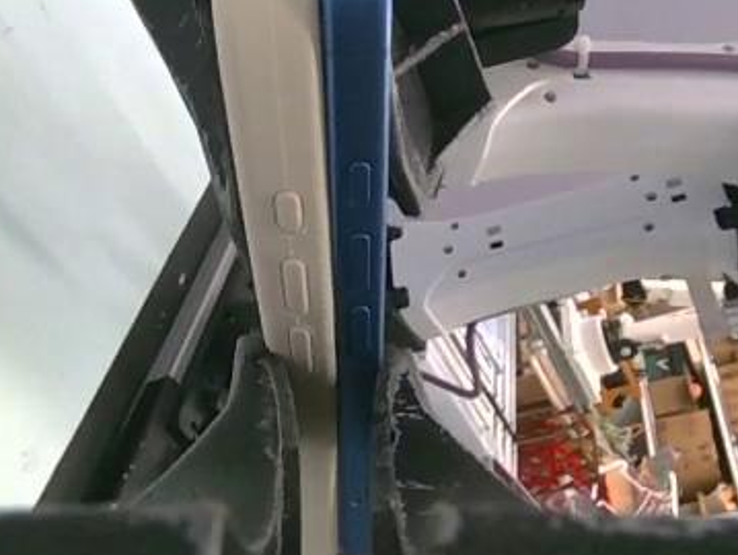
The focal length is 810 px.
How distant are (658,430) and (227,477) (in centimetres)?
442.9

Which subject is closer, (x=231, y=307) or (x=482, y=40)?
(x=482, y=40)

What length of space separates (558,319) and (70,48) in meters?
1.15

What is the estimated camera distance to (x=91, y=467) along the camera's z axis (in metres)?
0.44

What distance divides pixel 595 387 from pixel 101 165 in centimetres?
120.7

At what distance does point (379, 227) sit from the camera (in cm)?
10.9

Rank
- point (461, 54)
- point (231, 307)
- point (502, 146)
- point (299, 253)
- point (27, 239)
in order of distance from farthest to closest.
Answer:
point (231, 307), point (27, 239), point (502, 146), point (461, 54), point (299, 253)

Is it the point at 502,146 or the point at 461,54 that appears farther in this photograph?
the point at 502,146

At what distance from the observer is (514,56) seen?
0.32 meters

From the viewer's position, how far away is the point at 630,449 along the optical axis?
4.17 metres

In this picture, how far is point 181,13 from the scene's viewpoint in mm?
188

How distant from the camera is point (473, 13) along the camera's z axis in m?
0.29

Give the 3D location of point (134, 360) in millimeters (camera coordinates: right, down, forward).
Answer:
(-146, 52, 498)

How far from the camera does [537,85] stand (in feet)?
1.15

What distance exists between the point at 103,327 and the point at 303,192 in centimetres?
40.3

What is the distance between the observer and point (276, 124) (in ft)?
0.32

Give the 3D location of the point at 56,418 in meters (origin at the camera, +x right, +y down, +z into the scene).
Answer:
(-0.167, 0.075, 0.424)

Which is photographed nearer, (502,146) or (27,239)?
(502,146)

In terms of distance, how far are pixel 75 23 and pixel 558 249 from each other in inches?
13.84

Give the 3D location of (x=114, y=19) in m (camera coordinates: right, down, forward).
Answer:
(-0.186, -0.188, 0.574)

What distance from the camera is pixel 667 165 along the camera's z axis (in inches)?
15.11

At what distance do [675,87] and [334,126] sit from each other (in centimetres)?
30.6

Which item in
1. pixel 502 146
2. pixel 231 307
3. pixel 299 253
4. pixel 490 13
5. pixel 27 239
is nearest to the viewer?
pixel 299 253
